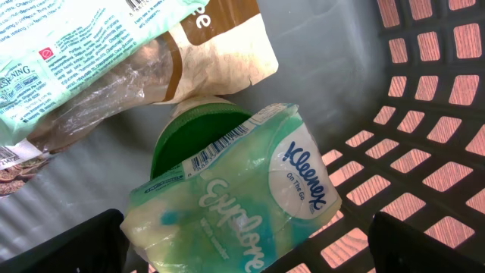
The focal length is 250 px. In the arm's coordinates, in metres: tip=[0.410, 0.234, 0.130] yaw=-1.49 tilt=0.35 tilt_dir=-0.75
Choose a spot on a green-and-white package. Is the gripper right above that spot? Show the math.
Green-and-white package: pixel (239, 203)
Where the gripper would land: (240, 224)
Error right in the picture ≈ -0.003 m
Error up in the picture ≈ 0.013 m
Picture right, in the arm's axes = (cos(yaw), sin(yaw)) = (cos(-1.49), sin(-1.49)) = (0.081, -0.997)
Picture up, in the arm's axes = (-sin(yaw), cos(yaw)) = (0.997, 0.081)
Move = error right × picture right + error up × picture up = -0.003 × (0.081, -0.997) + 0.013 × (0.997, 0.081) = (0.013, 0.004) m
New position = tip + move = (0.410, 0.234) + (0.013, 0.004) = (0.423, 0.238) m
Distance to move = √(0.013² + 0.004²) = 0.014 m
Lined up (within 0.02 m)? 0.014 < 0.02, so yes
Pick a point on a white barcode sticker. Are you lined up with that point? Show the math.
White barcode sticker: pixel (20, 152)
Where the gripper would land: (240, 224)
Error right in the picture ≈ -0.107 m
Error up in the picture ≈ 0.014 m
Picture right, in the arm's axes = (cos(yaw), sin(yaw)) = (cos(-1.49), sin(-1.49)) = (0.081, -0.997)
Picture up, in the arm's axes = (-sin(yaw), cos(yaw)) = (0.997, 0.081)
Move = error right × picture right + error up × picture up = -0.107 × (0.081, -0.997) + 0.014 × (0.997, 0.081) = (0.005, 0.108) m
New position = tip + move = (0.410, 0.234) + (0.005, 0.108) = (0.415, 0.342) m
Distance to move = √(0.005² + 0.108²) = 0.108 m
Lined up (within 0.02 m)? 0.108 ≥ 0.02, so no
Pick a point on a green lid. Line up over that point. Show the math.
Green lid: pixel (209, 120)
Where the gripper would land: (240, 224)
Error right in the picture ≈ -0.008 m
Error up in the picture ≈ 0.037 m
Picture right, in the arm's axes = (cos(yaw), sin(yaw)) = (cos(-1.49), sin(-1.49)) = (0.081, -0.997)
Picture up, in the arm's axes = (-sin(yaw), cos(yaw)) = (0.997, 0.081)
Move = error right × picture right + error up × picture up = -0.008 × (0.081, -0.997) + 0.037 × (0.997, 0.081) = (0.036, 0.011) m
New position = tip + move = (0.410, 0.234) + (0.036, 0.011) = (0.446, 0.245) m
Distance to move = √(0.036² + 0.011²) = 0.038 m
Lined up before moving (within 0.02 m)? 0.038 ≥ 0.02, so no
